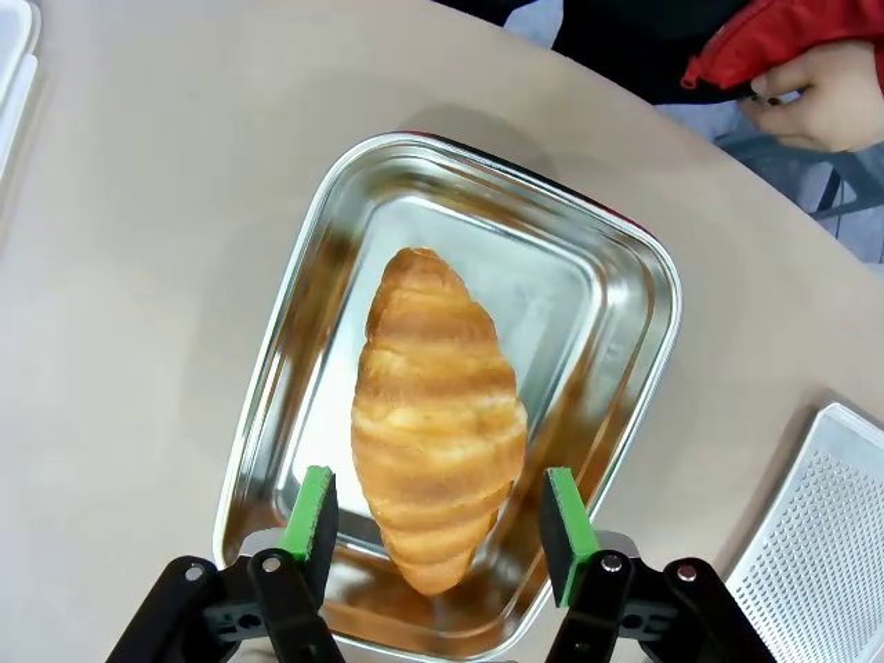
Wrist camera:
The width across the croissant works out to 2.6 inches.
